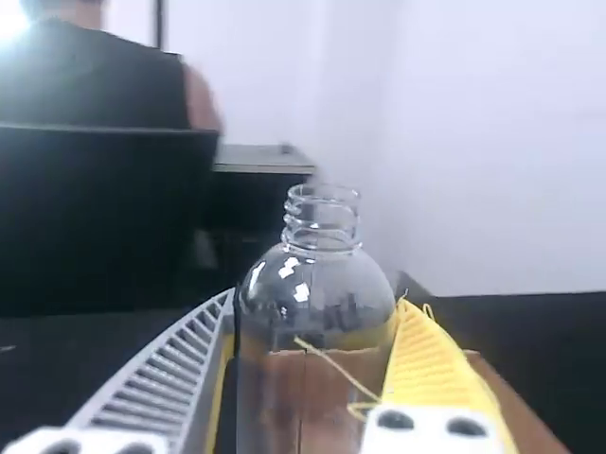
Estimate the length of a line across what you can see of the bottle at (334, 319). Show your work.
Physical size ~ 4.2 cm
Opposite edges: (239, 319), (395, 319)
Size in the image = 395 - 239 = 156 px
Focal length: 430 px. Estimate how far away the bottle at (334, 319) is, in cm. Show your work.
Depth = focal length * physical size / size in the image = 430 * 4.2 / 156 = 11.6 cm
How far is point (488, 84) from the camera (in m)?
1.17
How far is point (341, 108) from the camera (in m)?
1.99
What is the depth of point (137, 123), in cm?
74.8
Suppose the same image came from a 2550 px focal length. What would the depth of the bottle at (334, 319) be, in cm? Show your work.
Depth = focal length * physical size / size in the image = 2550 * 4.2 / 156 = 68.7 cm
